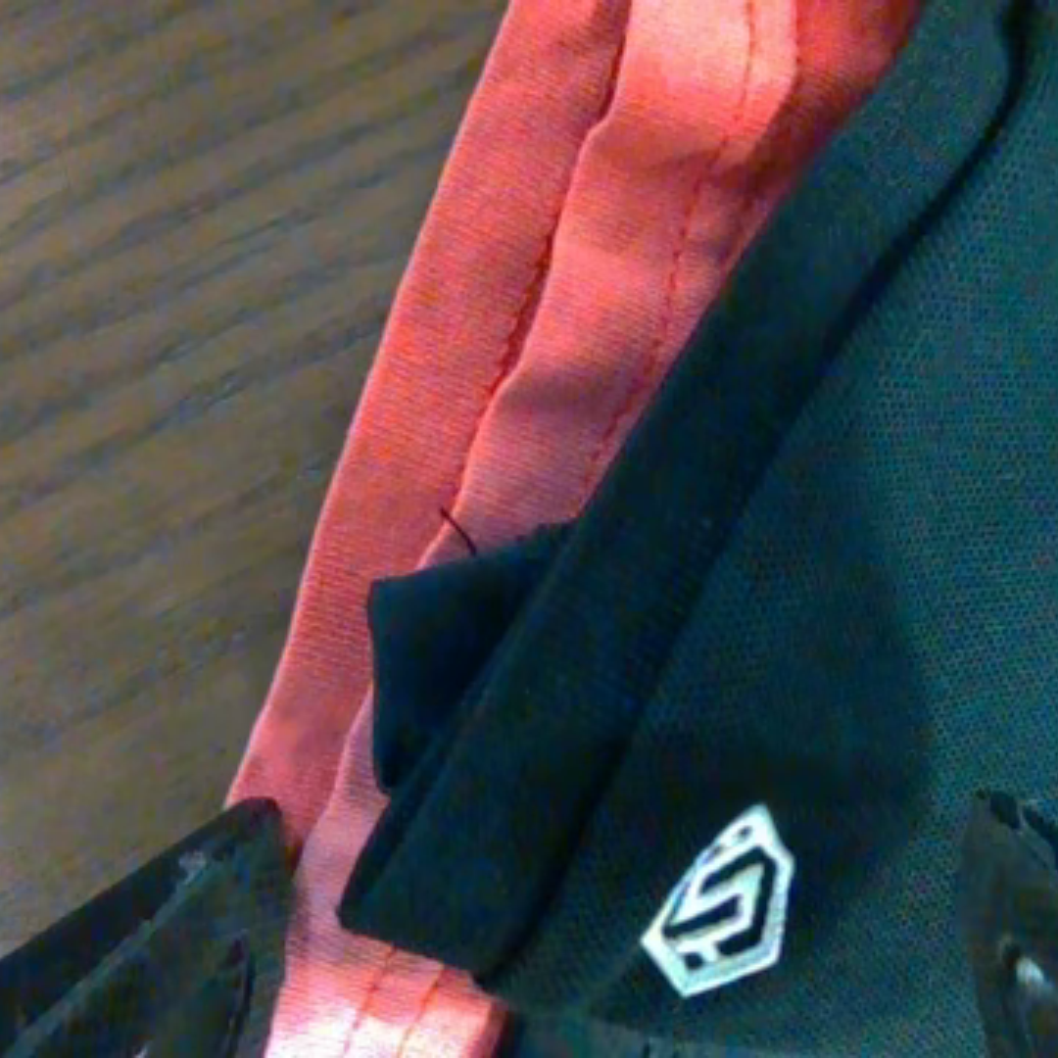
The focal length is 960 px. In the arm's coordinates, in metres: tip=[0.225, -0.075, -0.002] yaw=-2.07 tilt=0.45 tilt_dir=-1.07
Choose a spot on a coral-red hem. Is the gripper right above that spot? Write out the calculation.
Coral-red hem: at (542, 386)
Spot straight below the gripper: (614, 873)
Gap right in the image ≈ -0.006 m
Gap up in the image ≈ 0.049 m
Image right, in the arm's axes = (cos(yaw), sin(yaw)) = (cos(-2.07), sin(-2.07)) = (-0.479, -0.878)
Image up, in the arm's axes = (-sin(yaw), cos(yaw)) = (0.878, -0.479)
Move = gap right * image right + gap up * image up = -0.006 * (-0.479, -0.878) + 0.049 * (0.878, -0.479) = (0.046, -0.018) m
New position = tip + move = (0.225, -0.075) + (0.046, -0.018) = (0.271, -0.093) m
Distance to move = sqrt(0.046^2 + (-0.018)^2) = 0.049 m
Lined up (within 0.02 m)? 0.049 >= 0.02, so no
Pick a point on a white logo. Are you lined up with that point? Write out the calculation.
White logo: at (730, 903)
Spot straight below the gripper: (614, 873)
Gap right in the image ≈ 0.013 m
Gap up in the image ≈ -0.004 m
Image right, in the arm's axes = (cos(yaw), sin(yaw)) = (cos(-2.07), sin(-2.07)) = (-0.479, -0.878)
Image up, in the arm's axes = (-sin(yaw), cos(yaw)) = (0.878, -0.479)
Move = gap right * image right + gap up * image up = 0.013 * (-0.479, -0.878) + (-0.004) * (0.878, -0.479) = (-0.010, -0.009) m
New position = tip + move = (0.225, -0.075) + (-0.010, -0.009) = (0.215, -0.084) m
Distance to move = sqrt((-0.010)^2 + (-0.009)^2) = 0.013 m
Lined up (within 0.02 m)? 0.013 < 0.02, so yes
